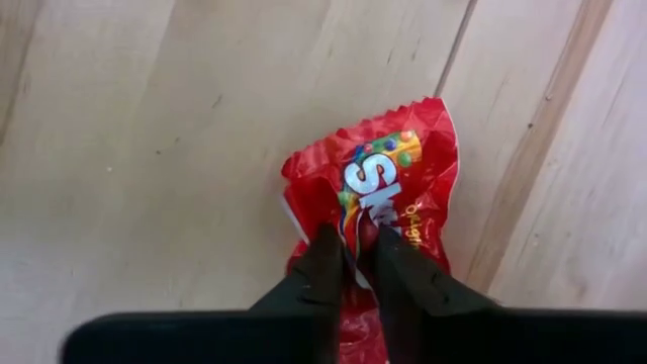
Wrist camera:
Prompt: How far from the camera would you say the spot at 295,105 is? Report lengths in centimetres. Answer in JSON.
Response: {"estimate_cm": 10.5}

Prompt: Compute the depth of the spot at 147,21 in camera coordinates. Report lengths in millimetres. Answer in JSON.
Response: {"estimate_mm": 96}

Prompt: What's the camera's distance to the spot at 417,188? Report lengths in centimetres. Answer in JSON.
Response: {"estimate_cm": 9.9}

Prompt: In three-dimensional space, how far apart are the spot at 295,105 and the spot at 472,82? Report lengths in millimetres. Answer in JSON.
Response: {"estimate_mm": 61}

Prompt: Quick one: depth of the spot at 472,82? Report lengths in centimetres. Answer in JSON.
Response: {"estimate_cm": 11.1}

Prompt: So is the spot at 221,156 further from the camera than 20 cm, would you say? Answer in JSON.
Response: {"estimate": false}

